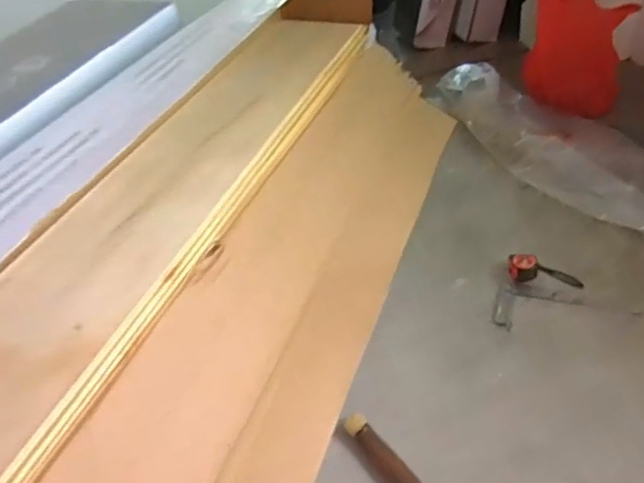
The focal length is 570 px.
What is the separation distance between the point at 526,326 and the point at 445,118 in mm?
465

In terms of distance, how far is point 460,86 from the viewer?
1.585 meters

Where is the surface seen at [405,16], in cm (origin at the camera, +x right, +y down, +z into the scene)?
(30.8, -82.0, 202.0)

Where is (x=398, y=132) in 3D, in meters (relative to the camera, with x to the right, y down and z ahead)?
(0.153, -0.215, 1.102)

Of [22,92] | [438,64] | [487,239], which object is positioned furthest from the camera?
[438,64]

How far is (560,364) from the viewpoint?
106.3 cm

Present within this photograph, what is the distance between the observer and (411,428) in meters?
0.997

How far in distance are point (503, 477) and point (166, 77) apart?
0.817m

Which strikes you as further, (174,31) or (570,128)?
(570,128)

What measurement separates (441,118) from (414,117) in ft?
0.221

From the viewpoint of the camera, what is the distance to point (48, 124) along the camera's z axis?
0.796 m

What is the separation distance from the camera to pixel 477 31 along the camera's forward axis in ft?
6.381

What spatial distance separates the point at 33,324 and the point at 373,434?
0.586 meters

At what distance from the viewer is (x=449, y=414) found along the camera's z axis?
3.222 ft

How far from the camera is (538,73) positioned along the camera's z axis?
158.4 centimetres

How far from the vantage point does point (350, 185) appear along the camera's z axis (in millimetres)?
1006

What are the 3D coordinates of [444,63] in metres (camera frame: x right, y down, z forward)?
(0.455, -0.658, 2.032)

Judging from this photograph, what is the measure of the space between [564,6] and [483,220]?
626mm

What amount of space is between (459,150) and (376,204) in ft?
1.966

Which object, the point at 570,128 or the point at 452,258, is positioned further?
the point at 570,128

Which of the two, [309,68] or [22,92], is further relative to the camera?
[309,68]

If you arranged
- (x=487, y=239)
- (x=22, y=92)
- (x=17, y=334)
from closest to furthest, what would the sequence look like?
(x=17, y=334) → (x=22, y=92) → (x=487, y=239)

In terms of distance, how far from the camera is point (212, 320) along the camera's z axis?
738mm
